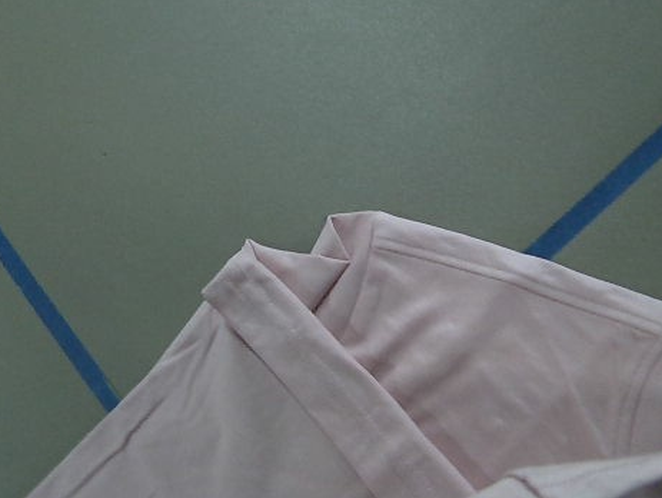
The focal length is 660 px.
The camera sees the spot at (488,412) at a depth of 27 centimetres.
distance from the spot at (488,298) to the spot at (598,189) is roughly 7 centimetres
Measured from the camera, the spot at (469,448) is 27 centimetres away.
The depth at the spot at (255,448) is 30 centimetres.
Judging by eye, the spot at (127,155) is 34 centimetres from the camera.
The spot at (598,189) has a depth from the camera of 28 centimetres.
